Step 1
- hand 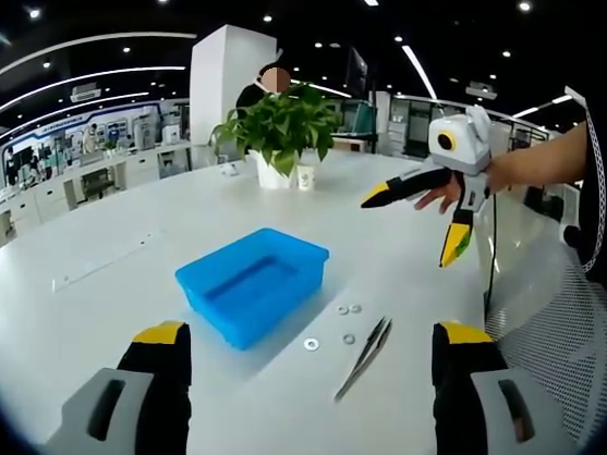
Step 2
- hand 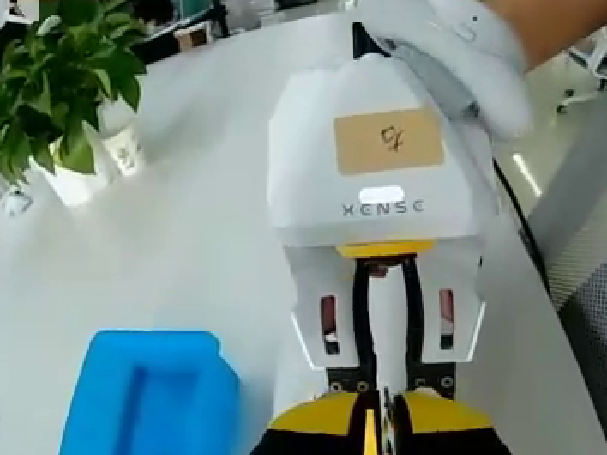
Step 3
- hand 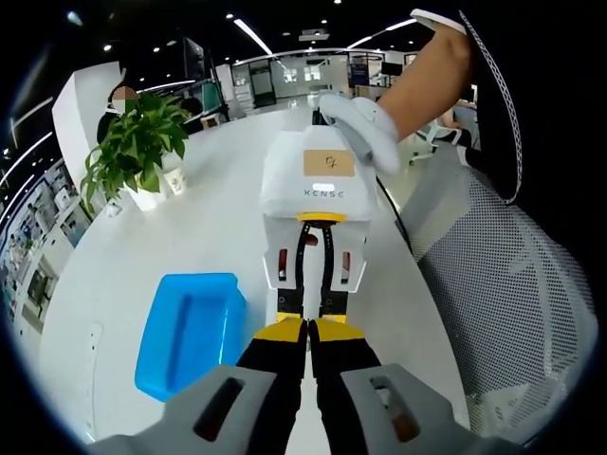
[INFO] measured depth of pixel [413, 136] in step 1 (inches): 194
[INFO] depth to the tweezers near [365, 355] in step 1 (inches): 8
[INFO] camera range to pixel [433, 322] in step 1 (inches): 9
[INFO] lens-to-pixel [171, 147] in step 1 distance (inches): 103
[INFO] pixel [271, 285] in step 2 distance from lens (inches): 12
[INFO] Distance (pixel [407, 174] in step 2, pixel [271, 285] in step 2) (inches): 9
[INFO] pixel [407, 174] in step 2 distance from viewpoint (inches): 4
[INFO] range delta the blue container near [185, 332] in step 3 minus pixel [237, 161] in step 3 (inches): -16
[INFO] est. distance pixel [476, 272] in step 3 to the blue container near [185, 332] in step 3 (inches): 15
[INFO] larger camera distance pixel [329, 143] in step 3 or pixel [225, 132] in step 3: pixel [225, 132] in step 3
